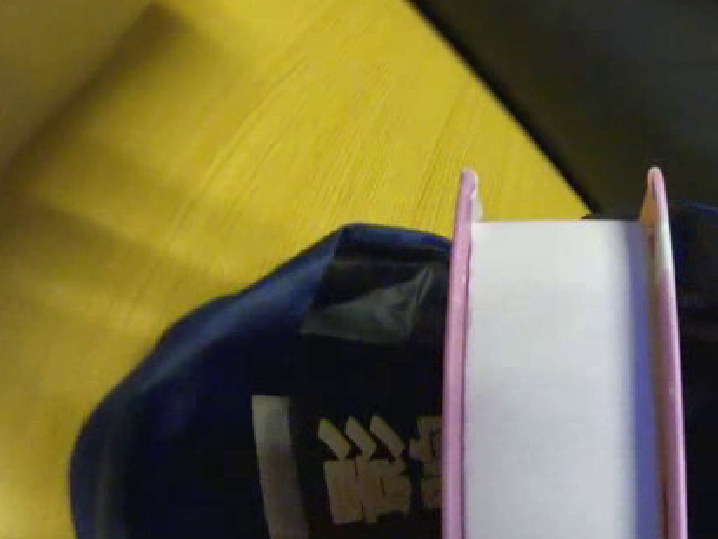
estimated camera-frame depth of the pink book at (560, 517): 66 millimeters
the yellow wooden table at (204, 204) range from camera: 260 millimeters
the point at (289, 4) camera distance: 316 millimeters
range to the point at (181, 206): 251 millimeters
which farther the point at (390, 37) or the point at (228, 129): the point at (390, 37)
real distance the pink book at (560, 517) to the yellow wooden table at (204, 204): 231 millimeters
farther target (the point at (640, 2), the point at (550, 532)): the point at (640, 2)
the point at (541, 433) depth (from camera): 72 millimeters
